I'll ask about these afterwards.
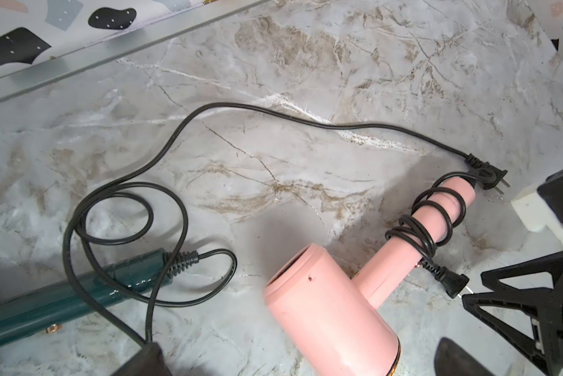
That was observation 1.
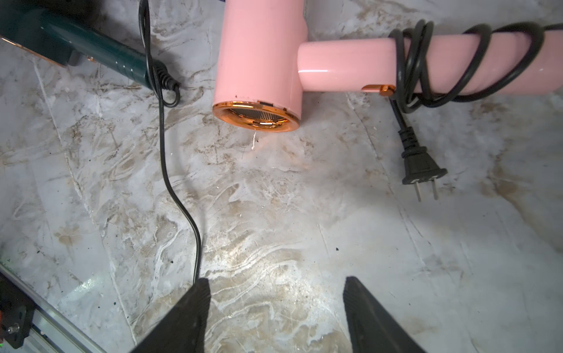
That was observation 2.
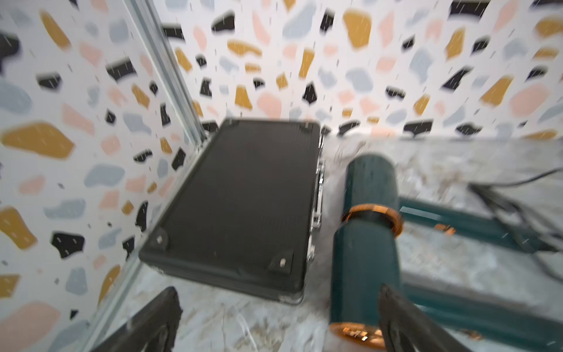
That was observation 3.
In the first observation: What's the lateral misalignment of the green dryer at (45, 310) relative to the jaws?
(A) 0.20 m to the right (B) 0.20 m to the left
B
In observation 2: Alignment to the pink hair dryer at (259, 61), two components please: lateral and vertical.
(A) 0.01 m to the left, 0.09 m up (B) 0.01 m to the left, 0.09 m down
A
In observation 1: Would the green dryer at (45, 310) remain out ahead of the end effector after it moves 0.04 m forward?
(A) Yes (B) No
A
